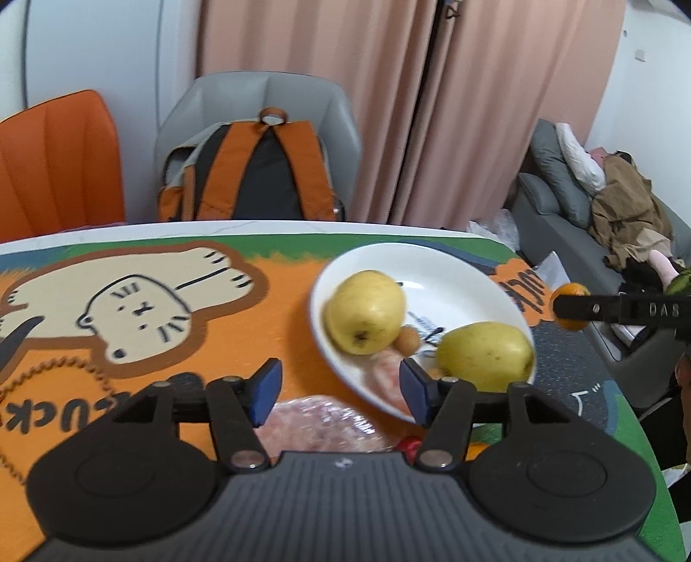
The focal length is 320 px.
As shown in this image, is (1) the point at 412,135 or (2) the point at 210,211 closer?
(2) the point at 210,211

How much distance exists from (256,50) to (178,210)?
0.950 m

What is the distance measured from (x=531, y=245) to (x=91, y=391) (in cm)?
203.8

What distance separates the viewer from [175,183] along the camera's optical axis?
21.96 inches

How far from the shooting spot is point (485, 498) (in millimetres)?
43

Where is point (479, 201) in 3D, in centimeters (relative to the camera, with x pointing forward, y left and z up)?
(181.9, -85.1, 54.0)

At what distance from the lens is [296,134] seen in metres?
0.609

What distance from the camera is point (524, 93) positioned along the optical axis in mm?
1347

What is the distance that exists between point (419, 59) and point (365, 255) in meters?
1.316

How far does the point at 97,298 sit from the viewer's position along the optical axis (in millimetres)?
258

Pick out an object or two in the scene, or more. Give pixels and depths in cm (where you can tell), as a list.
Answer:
- sofa [562, 203]: 158.3 cm
- small red fruit [408, 445]
- white plate [449, 264]: 33.5 cm
- wrapped pink packet [320, 422]: 19.7 cm
- orange backpack [255, 169]: 58.1 cm
- orange chair [56, 164]

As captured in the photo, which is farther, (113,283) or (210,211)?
(210,211)

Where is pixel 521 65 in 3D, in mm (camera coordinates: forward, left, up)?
(1212, -963, 1195)

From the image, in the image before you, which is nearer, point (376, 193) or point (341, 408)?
point (341, 408)

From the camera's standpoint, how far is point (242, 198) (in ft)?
1.846

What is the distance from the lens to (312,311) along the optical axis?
243mm

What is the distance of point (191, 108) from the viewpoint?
59.2cm

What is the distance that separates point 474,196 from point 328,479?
1.980 metres
